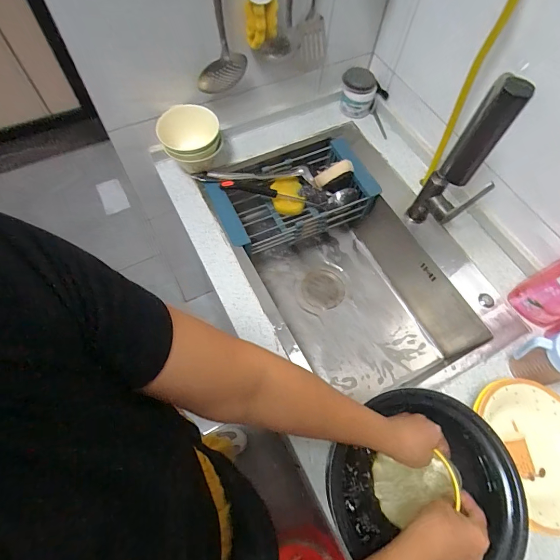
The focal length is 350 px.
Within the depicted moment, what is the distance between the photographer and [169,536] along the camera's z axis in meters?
0.44

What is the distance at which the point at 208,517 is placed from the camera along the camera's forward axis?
456 millimetres

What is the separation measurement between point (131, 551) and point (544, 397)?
0.65m

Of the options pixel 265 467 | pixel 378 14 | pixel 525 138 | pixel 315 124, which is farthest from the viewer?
pixel 265 467

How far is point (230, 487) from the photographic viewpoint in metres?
0.46

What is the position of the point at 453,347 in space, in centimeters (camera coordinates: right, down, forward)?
(41.8, 16.3, 84.4)

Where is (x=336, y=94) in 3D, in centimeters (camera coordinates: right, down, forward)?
(14.8, -48.7, 92.1)

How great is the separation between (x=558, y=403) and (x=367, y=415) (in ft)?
1.33

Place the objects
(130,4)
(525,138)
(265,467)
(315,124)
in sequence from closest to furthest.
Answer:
(130,4), (525,138), (315,124), (265,467)

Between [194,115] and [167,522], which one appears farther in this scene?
[194,115]

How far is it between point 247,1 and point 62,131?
1.60 metres

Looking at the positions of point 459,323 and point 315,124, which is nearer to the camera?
point 459,323

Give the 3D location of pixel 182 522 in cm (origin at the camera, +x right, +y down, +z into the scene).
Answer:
(-12.5, 31.1, 44.9)

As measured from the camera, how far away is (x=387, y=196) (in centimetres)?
82.2

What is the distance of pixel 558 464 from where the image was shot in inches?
21.64

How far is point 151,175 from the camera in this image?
2.848 ft

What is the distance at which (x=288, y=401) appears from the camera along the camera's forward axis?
33.8 centimetres

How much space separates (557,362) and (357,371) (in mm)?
389

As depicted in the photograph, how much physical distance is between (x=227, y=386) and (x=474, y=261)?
0.70 m

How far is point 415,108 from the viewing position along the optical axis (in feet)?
2.88

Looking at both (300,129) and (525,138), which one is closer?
(525,138)

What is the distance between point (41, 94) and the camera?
167.1 cm

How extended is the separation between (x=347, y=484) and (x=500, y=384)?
0.31 m
